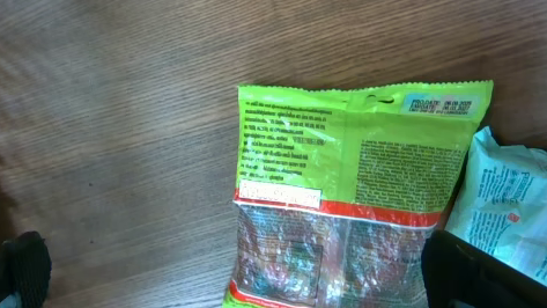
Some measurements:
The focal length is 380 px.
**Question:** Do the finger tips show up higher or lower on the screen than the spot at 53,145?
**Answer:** The finger tips are lower in the picture.

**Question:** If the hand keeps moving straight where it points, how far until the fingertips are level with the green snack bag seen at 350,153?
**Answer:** Approx. 0.119 metres.

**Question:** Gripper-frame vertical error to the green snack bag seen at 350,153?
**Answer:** Shift 0.043 metres down.

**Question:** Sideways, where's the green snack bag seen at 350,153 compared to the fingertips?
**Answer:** Around 0.066 metres to the right.

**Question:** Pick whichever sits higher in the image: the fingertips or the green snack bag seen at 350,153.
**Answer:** The green snack bag seen at 350,153 is higher in the image.

